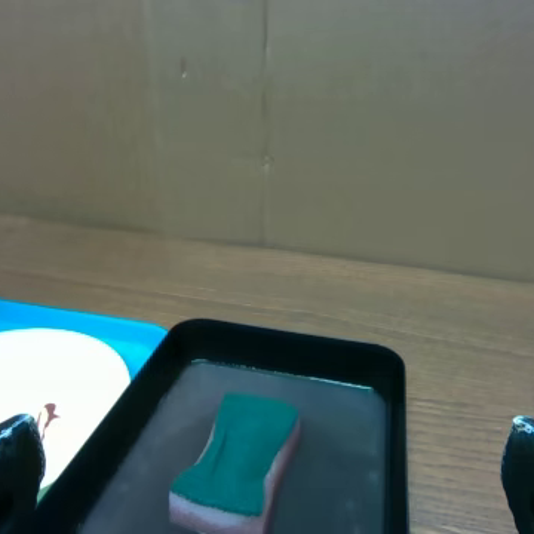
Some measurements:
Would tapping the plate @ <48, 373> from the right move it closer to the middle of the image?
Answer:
no
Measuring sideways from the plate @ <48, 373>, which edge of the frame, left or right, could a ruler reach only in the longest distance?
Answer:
right
